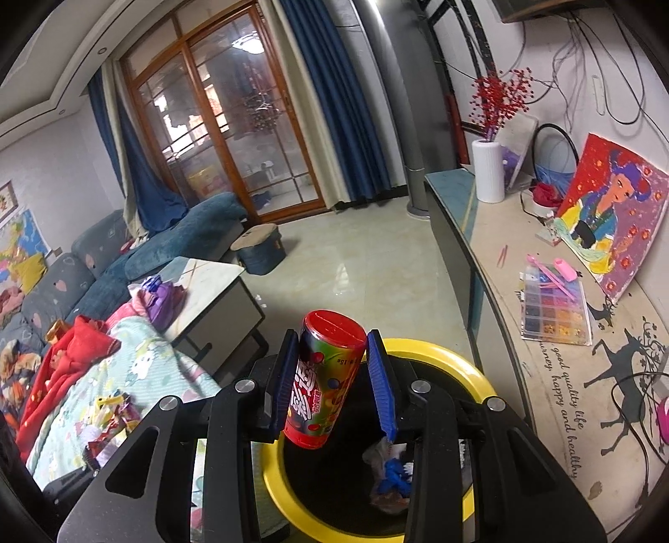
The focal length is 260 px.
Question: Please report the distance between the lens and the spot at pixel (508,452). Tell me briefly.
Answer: From the viewpoint of this photo, the spot at pixel (508,452) is 0.043 meters away.

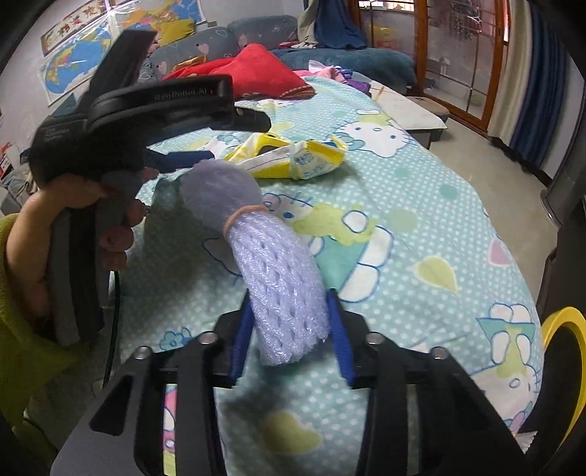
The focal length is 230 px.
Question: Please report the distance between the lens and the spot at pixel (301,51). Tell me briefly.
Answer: From the viewpoint of this photo, the spot at pixel (301,51) is 1.417 meters away.

